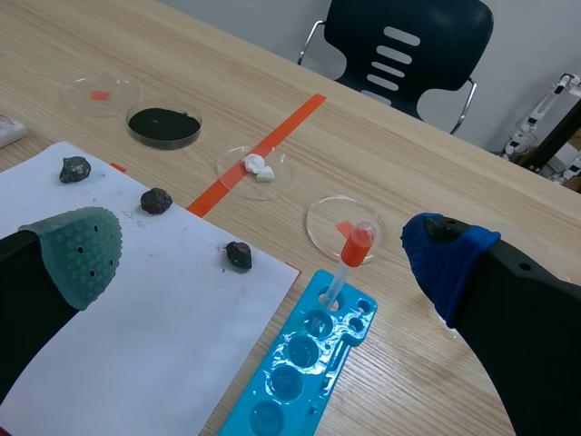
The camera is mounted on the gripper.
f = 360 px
Prompt: Compute the norm of the vector from the blue tube rack at (305,360) to pixel (454,107).
Response: 1142mm

Prompt: Compute the norm of the vector from pixel (210,401) to pixel (253,318).
Response: 71mm

Prompt: Compute the norm of the vector from pixel (563,341) to pixel (174,271).
Response: 293mm

